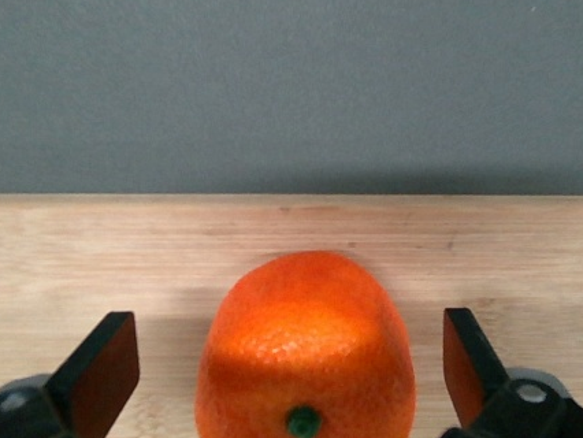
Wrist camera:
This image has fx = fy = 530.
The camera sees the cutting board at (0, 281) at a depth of 19.2 centimetres.
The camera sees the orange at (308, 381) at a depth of 14.0 centimetres.
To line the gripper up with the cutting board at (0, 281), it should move 10.9 centimetres to the left and 1.0 centimetres up.
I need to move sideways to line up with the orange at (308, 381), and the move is 0.6 centimetres to the right.
